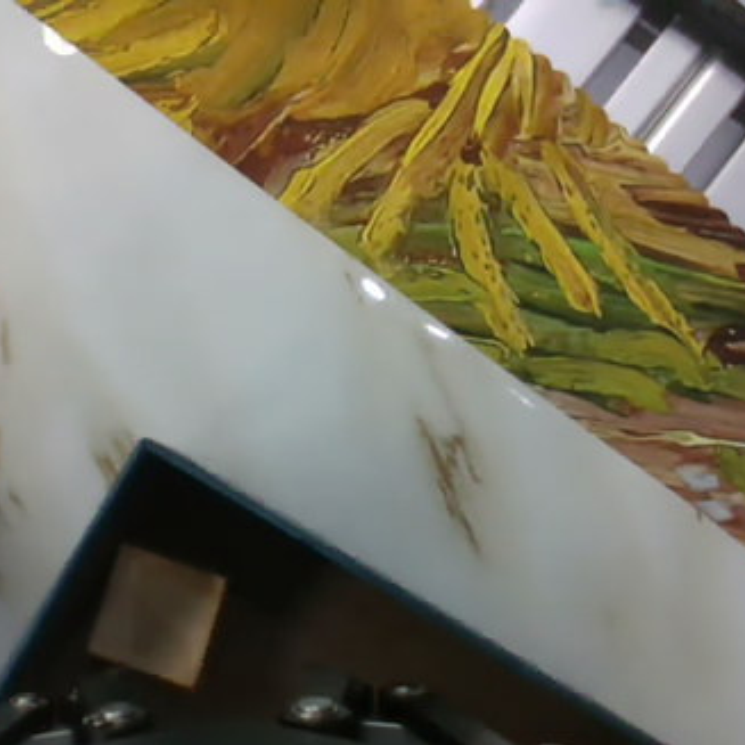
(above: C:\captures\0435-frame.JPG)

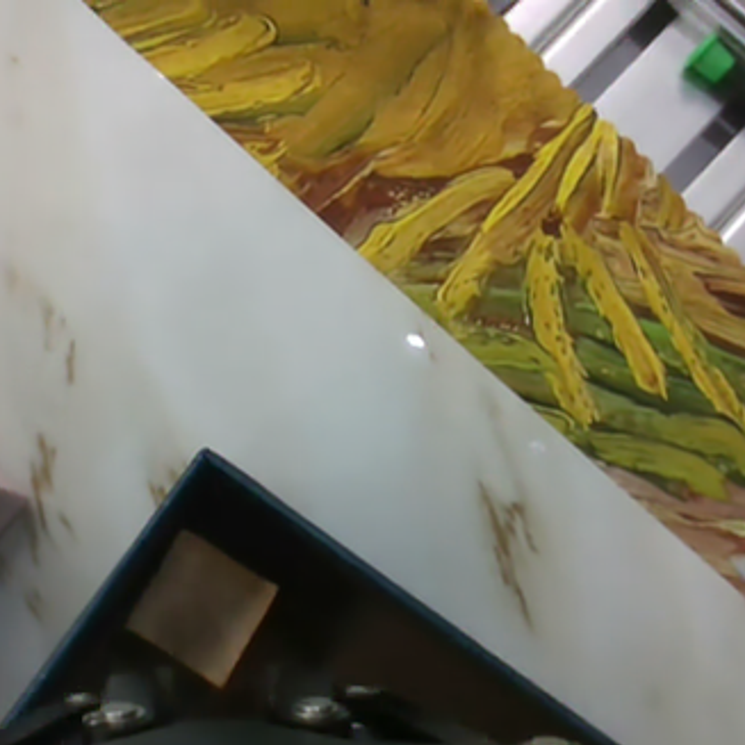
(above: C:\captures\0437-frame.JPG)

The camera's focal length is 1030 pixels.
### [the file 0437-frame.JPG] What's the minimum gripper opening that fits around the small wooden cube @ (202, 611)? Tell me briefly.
Looks like 0.032m.

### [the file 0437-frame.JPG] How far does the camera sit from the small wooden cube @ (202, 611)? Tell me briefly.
The camera is 0.289m from the small wooden cube @ (202, 611).

